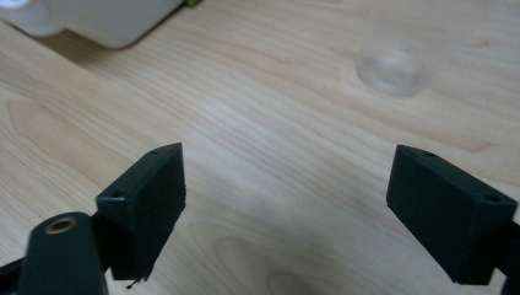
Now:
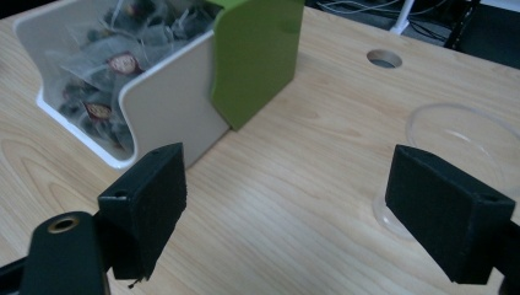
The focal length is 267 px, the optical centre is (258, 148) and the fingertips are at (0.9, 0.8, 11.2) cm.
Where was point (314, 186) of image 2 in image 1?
[285, 52]
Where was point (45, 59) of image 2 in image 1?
out of view
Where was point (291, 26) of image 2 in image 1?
out of view
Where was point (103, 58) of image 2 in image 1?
out of view
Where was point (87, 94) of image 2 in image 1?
out of view
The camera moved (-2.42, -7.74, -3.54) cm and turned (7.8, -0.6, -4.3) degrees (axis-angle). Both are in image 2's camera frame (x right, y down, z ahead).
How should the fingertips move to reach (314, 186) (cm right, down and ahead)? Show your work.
Match in image 1: (285, 52)
Lens distortion: small
Corrected for the turn = (285, 52) rotated by (-7.8, 0.6, 4.3) degrees = (292, 94)
Disparity in y = 94 - 186 = -92 px
Pixels from centre = 94 - 148 = -54 px
Depth = (focal length · move down - pixels from centre · move ahead) / disparity = (267 · (-7.74) - (-54) · (-3.54)) / (-92) = (-2066.58 - 191.16) / (-92) = -2257.74 / (-92) = 24.5 cm
Right of the camera = (x - centre x) · depth / focal length = (314 - 258) · 24.5 / 267 = 5.1 cm
Down from the camera = (y - centre y) · depth / focal length = (186 - 148) · 24.5 / 267 = 3.5 cm
Offset = (right, down, depth) - fingertips = (5.1, 3.5, 24.5) - (0.9, 0.8, 11.2) = (4.2, 2.7, 13.3) cm
Between the fingers? no
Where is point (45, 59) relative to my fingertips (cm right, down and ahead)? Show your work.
Match in image 1: out of view, so can't triangulate
Depth by eye ≈ 22.2 cm
Right of the camera ≈ -17.9 cm
Down from the camera ≈ -7.4 cm
Offset = (right, down, depth) - fingertips = (-17.9, -7.4, 22.2) - (0.9, 0.8, 11.2) = (-18.8, -8.2, 11.0) cm
Between the fingers? no
